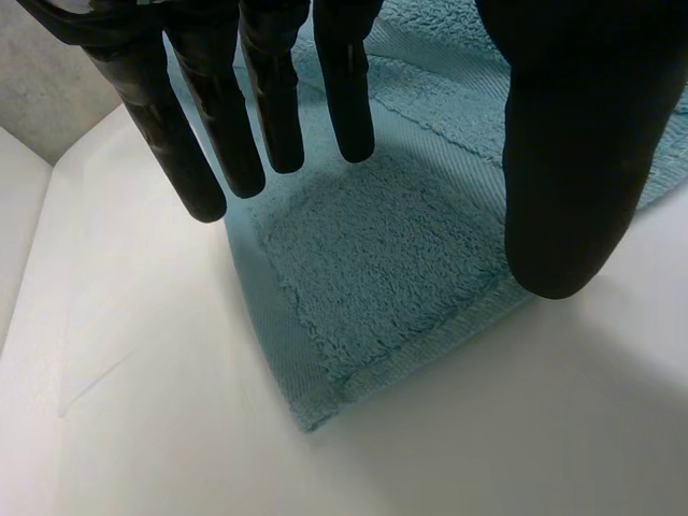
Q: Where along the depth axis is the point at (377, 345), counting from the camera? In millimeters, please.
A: about 126 mm
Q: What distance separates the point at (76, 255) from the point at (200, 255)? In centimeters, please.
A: about 16.6 cm
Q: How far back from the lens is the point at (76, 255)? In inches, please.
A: about 12.6 in
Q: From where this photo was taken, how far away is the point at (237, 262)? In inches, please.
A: about 7.5 in
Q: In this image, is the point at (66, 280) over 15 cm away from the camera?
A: yes
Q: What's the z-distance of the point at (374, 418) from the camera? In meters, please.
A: about 0.115 m
